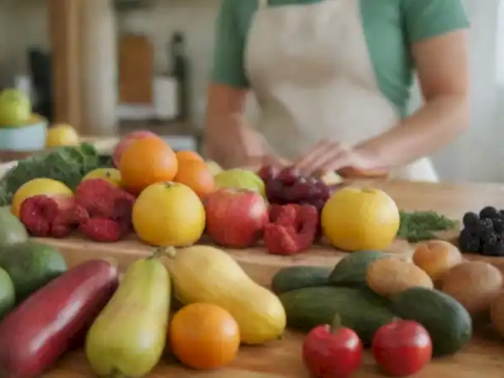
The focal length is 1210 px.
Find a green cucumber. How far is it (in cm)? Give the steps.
Pixel: (339, 304)
Opposite edges: (281, 302), (394, 315)
Apparent size = √((394 − 281)² + (315 − 302)²) = 114 px
Real size ≈ 13.0 cm
Depth = focal length × real size ÷ apparent size = 1210 × 13.0 ÷ 114 = 138.0 cm
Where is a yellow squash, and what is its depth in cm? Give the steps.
Pixel: (226, 291)
Opposite edges: (167, 249), (284, 330)
Apparent size = √((284 − 167)² + (330 − 249)²) = 142 px
Real size ≈ 16.2 cm
Depth = focal length × real size ÷ apparent size = 1210 × 16.2 ÷ 142 = 138.0 cm
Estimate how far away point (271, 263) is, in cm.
155.9
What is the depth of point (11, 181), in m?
1.888
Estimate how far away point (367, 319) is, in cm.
135.5
